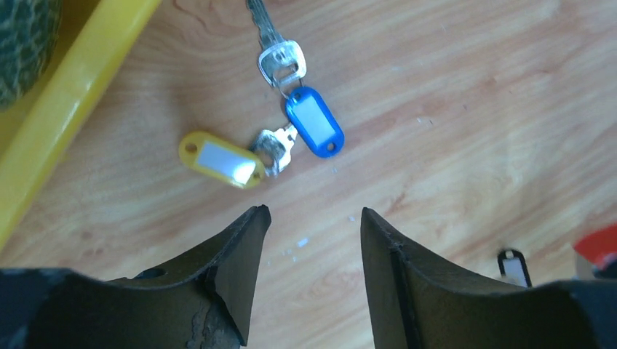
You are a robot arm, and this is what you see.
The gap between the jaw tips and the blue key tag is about 6.3 cm.
